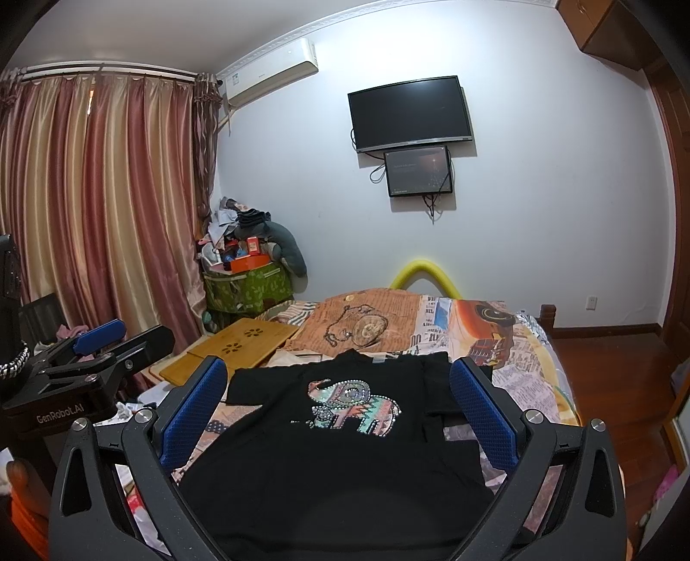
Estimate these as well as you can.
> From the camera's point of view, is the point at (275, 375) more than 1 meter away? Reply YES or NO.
NO
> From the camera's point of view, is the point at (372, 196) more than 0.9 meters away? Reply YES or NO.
YES
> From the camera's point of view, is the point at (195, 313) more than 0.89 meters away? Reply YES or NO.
YES
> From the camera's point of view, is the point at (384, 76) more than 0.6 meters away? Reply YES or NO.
YES
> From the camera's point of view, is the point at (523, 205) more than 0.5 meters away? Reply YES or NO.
YES
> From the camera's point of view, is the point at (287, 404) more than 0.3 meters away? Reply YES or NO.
YES
